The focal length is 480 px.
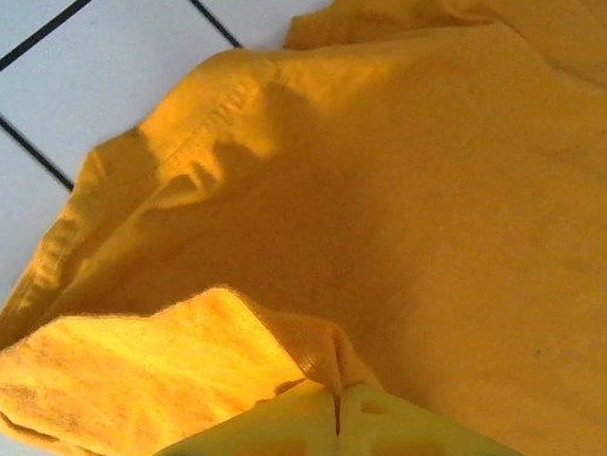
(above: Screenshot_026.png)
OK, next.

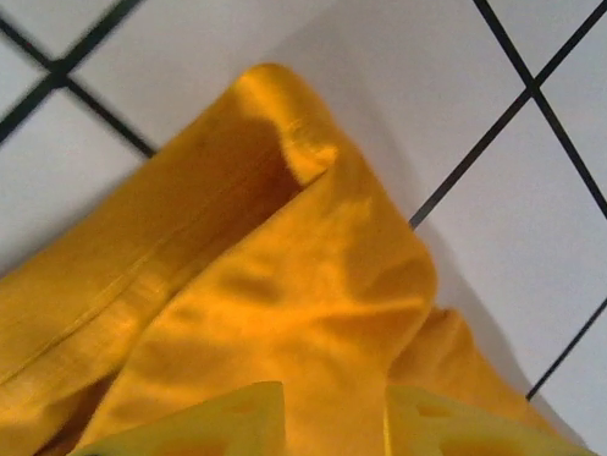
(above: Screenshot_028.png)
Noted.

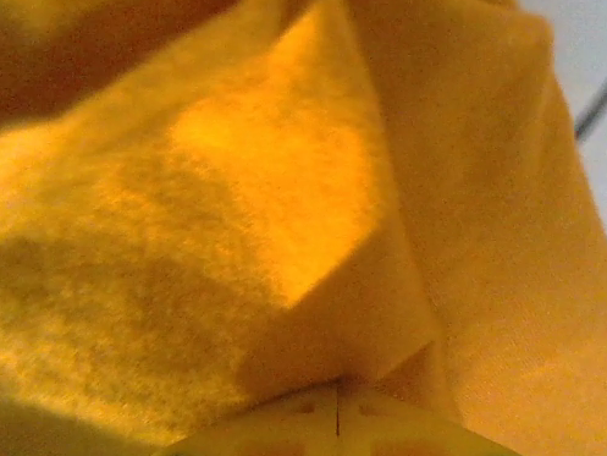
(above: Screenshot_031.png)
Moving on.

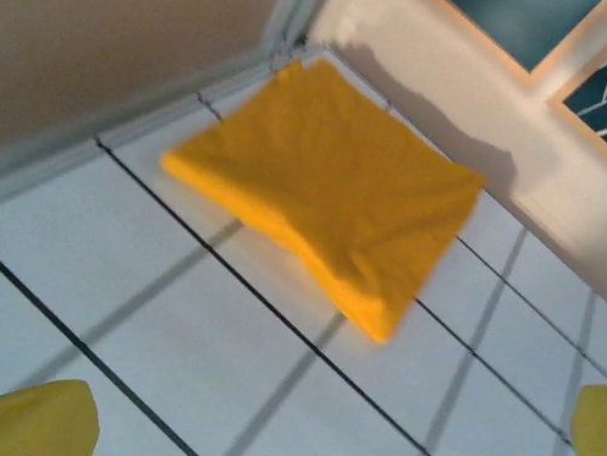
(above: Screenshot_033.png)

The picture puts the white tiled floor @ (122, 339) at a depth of 271 mm.
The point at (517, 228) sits 503 mm from the camera.
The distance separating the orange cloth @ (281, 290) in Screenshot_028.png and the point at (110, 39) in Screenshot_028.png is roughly 72 mm.
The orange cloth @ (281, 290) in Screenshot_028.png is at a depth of 123 mm.
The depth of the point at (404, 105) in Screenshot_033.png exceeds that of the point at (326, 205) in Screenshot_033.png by 189 mm.
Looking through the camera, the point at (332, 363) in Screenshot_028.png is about 135 mm away.
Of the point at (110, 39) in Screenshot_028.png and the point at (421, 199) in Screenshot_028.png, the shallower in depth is the point at (110, 39) in Screenshot_028.png.
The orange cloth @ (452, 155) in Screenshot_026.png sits 249 mm from the camera.
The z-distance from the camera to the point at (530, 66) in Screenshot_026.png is 257 mm.
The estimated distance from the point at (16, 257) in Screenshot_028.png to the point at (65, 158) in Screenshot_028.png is 27 mm.
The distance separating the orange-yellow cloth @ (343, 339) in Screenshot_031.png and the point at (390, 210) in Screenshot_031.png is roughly 25 mm.
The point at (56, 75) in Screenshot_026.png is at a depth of 215 mm.
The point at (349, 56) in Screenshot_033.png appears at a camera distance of 549 mm.
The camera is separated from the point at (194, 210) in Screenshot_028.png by 123 mm.
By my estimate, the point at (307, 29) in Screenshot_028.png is 129 mm from the camera.
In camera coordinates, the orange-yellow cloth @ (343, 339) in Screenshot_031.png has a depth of 90 mm.
